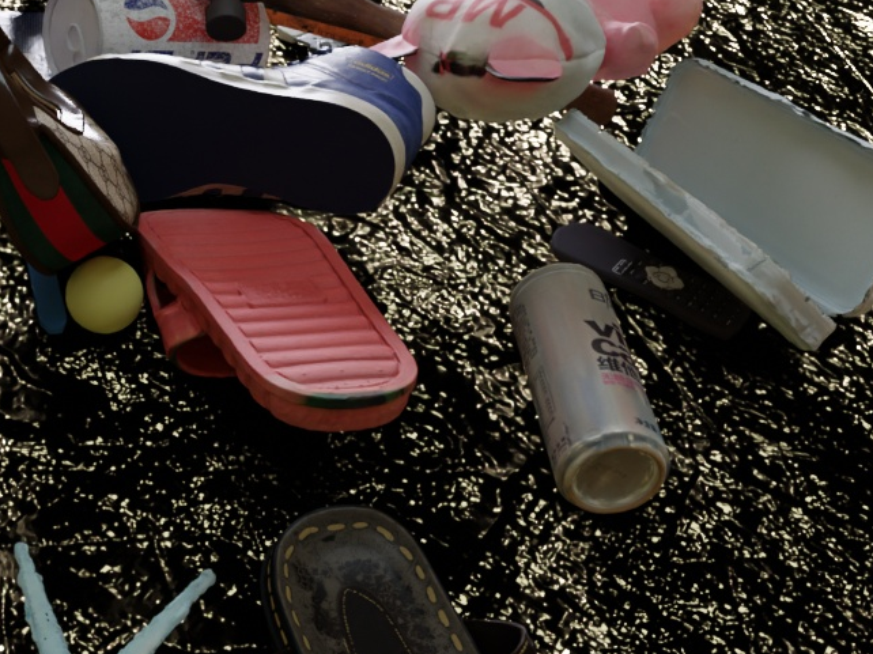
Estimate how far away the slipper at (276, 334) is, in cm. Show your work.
Edge pixels: (138, 234), (417, 378)
Real size across the view ≈ 15.9 cm
Size in pixels = √((417 − 138)² + (378 − 234)²) = 314 px
Focal length ≈ 1250 px
Depth = focal length × real size / size in pixels = 1250 × 15.9 / 314 = 63.3 cm
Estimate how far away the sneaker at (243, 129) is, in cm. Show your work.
Edge pixels: (94, 122), (437, 110)
Real size across the view ≈ 20.5 cm
Size in pixels = √((437 − 94)² + (122 − 110)²) = 343 px
Depth = focal length × real size / size in pixels = 1250 × 20.5 / 343 = 74.7 cm
